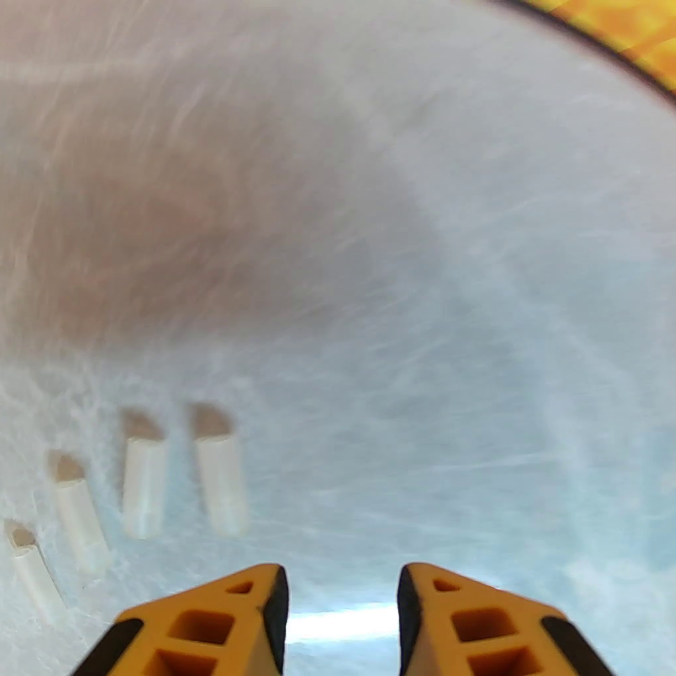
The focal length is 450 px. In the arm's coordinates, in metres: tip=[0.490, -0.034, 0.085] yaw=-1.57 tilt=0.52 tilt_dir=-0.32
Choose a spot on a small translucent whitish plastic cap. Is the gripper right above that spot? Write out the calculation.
Small translucent whitish plastic cap: pixel (218, 447)
Where the gripper would land: (273, 478)
Error right in the image ≈ -0.021 m
Error up in the image ≈ 0.012 m
Image right, in the arm's axes = (cos(yaw), sin(yaw)) = (cos(-1.57), sin(-1.57)) = (0.001, -1.000)
Image up, in the arm's axes = (-sin(yaw), cos(yaw)) = (1.000, 0.001)
Move = error right * image right + error up * image up = -0.021 * (0.001, -1.000) + 0.012 * (1.000, 0.001) = (0.012, 0.021) m
New position = tip + move = (0.490, -0.034) + (0.012, 0.021) = (0.502, -0.013) m
Distance to move = sqrt(0.012^2 + 0.021^2) = 0.024 m
Lined up (within 0.02 m)? 0.024 >= 0.02, so no
